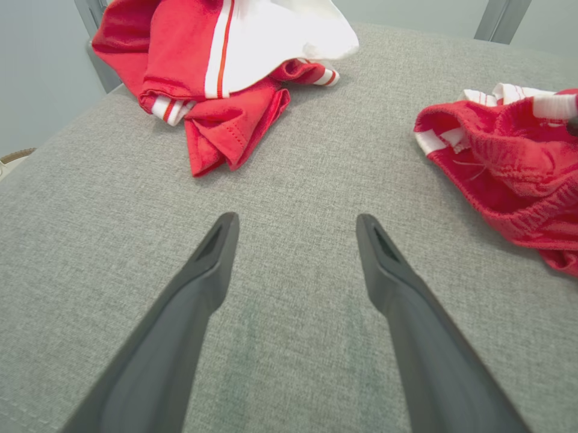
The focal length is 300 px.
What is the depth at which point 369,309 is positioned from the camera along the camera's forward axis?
13.7 centimetres

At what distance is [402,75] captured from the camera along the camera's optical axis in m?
0.25

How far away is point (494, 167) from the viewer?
0.13 meters

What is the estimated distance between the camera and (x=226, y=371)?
5.01 inches

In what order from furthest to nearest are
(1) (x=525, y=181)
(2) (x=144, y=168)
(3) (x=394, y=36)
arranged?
(3) (x=394, y=36) → (2) (x=144, y=168) → (1) (x=525, y=181)

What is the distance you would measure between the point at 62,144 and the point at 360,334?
0.25 meters

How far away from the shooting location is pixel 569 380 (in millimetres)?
119

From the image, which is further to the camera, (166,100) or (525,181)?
(166,100)

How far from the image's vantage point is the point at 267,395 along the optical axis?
12.3 cm

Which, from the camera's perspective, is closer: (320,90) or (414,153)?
(414,153)

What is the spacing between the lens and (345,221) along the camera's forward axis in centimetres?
16.2

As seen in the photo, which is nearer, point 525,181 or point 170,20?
point 525,181

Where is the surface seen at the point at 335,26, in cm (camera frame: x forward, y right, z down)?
(22.1, 3.6, -14.8)

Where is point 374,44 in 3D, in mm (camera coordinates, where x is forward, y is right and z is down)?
(299, 89, -180)

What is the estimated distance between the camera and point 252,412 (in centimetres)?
12.0

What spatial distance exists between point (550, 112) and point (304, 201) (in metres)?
0.14

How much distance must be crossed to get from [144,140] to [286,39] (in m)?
0.12

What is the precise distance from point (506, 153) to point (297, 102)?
0.15 meters

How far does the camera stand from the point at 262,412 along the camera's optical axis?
12.0 cm

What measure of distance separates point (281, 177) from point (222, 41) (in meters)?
0.13

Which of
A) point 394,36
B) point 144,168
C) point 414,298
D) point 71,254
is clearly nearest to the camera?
point 414,298

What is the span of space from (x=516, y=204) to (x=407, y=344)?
0.380 feet

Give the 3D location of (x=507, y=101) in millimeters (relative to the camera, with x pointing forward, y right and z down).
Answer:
(199, 153, -81)
